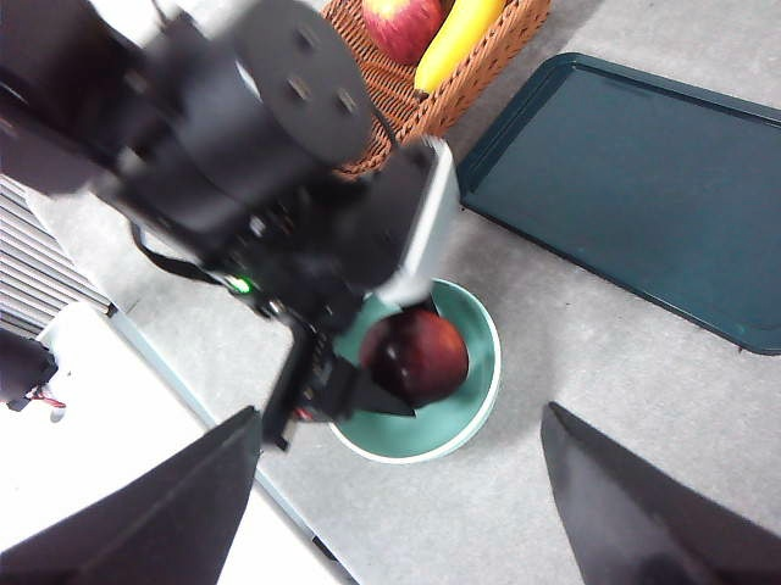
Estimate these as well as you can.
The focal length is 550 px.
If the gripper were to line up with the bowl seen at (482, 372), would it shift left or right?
right

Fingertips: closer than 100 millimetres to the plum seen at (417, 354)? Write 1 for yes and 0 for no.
0

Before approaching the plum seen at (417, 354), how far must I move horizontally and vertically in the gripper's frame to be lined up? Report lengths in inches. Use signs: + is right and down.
[0.4, 2.8]

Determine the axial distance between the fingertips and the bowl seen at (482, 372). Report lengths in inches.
7.6

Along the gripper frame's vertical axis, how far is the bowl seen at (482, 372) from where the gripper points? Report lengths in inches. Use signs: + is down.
3.8

